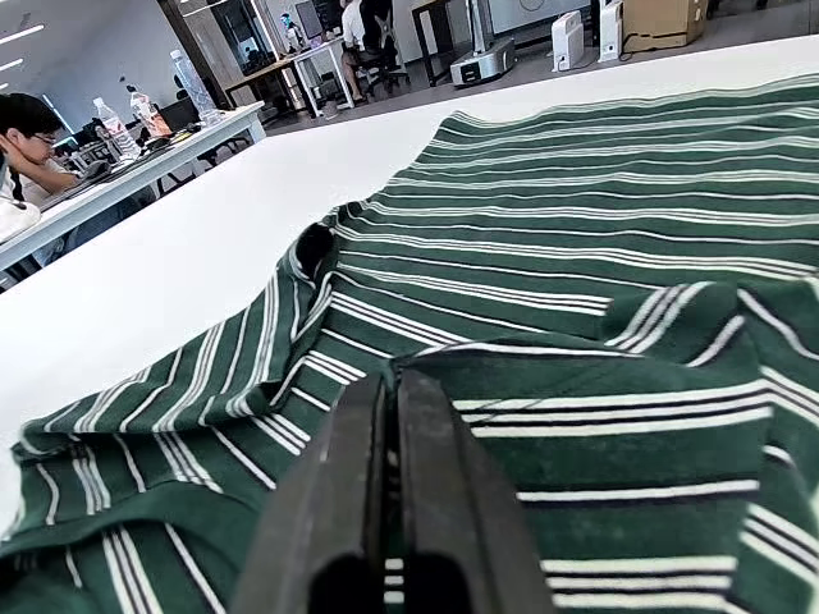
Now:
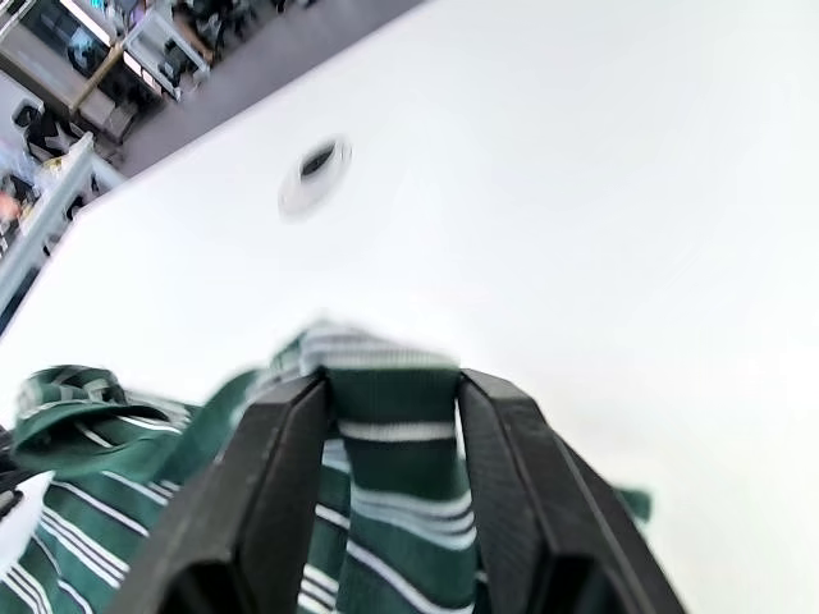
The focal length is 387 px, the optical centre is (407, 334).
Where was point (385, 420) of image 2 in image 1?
moved
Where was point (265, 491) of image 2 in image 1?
on the gripper
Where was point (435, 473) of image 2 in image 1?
moved
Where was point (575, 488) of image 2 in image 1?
on the gripper
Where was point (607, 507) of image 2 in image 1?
on the gripper
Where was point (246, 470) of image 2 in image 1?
on the gripper
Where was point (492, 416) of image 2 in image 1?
on the gripper
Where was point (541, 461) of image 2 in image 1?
on the gripper
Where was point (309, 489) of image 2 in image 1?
on the gripper
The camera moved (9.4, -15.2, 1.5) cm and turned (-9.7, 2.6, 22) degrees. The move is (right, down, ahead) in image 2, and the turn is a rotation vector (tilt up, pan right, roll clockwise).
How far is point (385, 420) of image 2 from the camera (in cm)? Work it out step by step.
In image 1: it moved, so can't triangulate
Depth by eye ≈ 9.5 cm
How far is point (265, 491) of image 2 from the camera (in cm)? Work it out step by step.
In image 1: it moves with the camera, so can't triangulate
Depth by eye ≈ 6.1 cm
